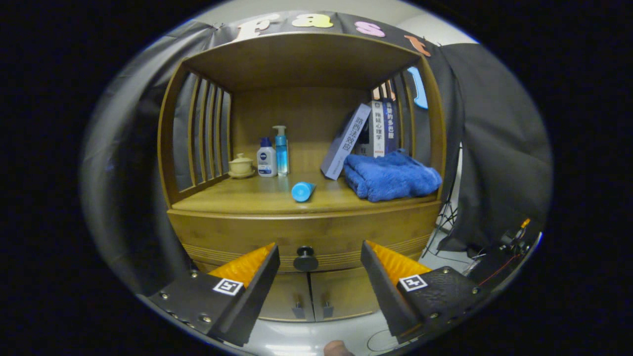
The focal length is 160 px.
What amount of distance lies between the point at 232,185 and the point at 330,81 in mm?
540

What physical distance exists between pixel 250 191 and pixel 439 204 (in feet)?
1.396

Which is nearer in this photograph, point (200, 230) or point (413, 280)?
point (413, 280)

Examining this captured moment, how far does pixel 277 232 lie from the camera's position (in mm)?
247

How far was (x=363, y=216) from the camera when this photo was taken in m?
0.255

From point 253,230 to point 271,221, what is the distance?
0.040 meters

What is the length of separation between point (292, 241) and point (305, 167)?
429 mm

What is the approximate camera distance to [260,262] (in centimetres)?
10.6

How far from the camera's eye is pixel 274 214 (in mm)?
254

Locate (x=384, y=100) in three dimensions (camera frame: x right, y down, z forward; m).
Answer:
(0.211, -0.321, 0.440)

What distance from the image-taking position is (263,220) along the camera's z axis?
0.240 meters

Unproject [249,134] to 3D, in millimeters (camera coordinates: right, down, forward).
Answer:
(-275, -226, 566)

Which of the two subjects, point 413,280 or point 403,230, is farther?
point 403,230

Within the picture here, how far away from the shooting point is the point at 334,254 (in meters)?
0.268

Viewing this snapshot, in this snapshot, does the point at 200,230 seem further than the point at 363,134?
No

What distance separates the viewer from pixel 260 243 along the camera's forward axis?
9.77 inches

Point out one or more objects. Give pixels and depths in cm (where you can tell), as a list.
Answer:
- blue tube (302, 191): 28.4 cm
- counter (257, 198): 31.2 cm
- drawer knob (305, 258)

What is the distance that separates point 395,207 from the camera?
266mm
